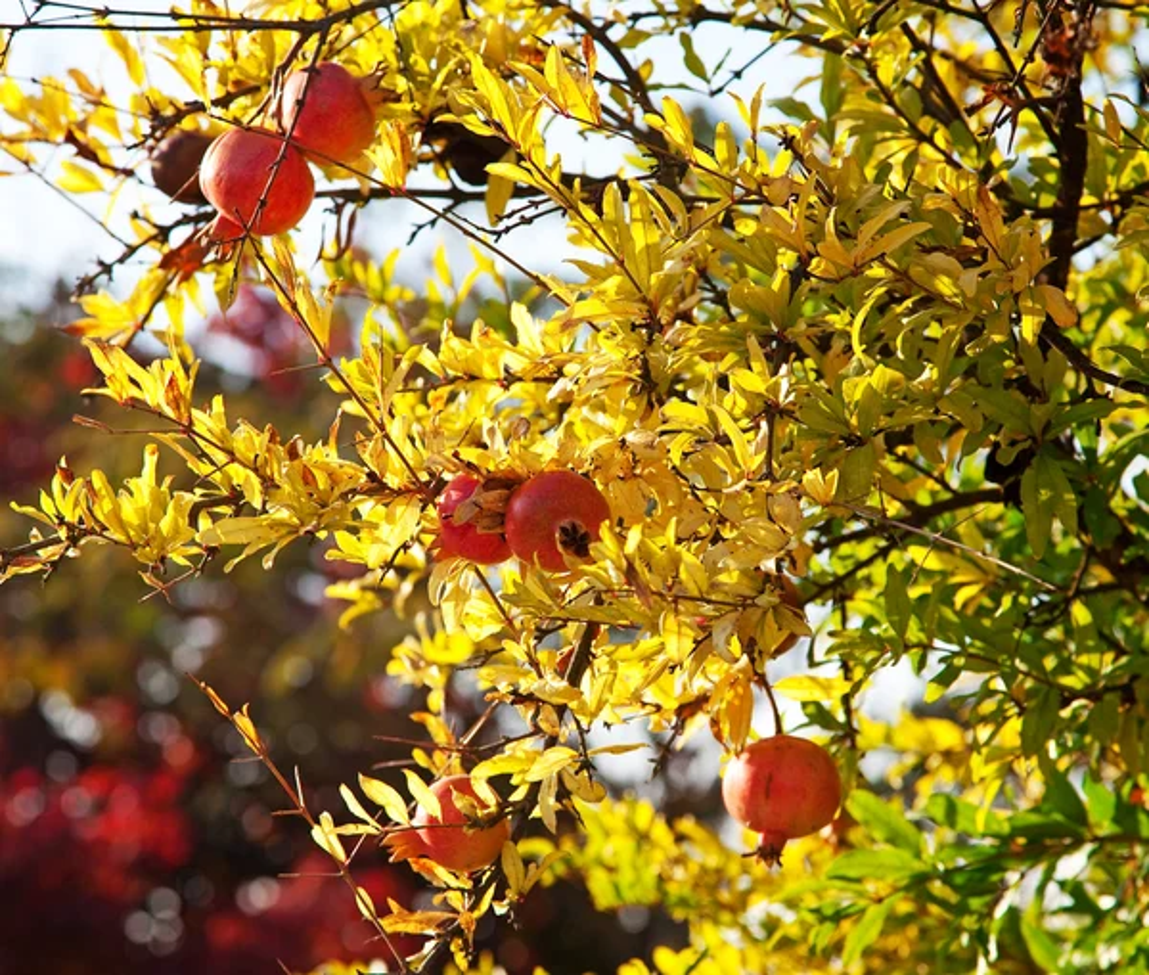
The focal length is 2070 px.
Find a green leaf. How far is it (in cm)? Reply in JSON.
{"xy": [876, 864], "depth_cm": 149.7}
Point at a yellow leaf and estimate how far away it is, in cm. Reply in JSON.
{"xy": [812, 688], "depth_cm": 131.8}
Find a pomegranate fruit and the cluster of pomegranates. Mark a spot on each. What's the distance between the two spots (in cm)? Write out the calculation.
Pomegranate fruit: pixel (782, 790), depth: about 124.3 cm
Cluster of pomegranates: pixel (272, 158), depth: about 122.3 cm
Offset in the image plane: about 48.2 cm
Depth offset = 124.3 - 122.3 = 2.0 cm
Total distance = sqrt(offset in the image plane^2 + depth offset^2) = sqrt(48.2^2 + 2.0^2) = 48.2 cm
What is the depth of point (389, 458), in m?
1.137
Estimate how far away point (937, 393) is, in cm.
116.0
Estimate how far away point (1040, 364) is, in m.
1.209
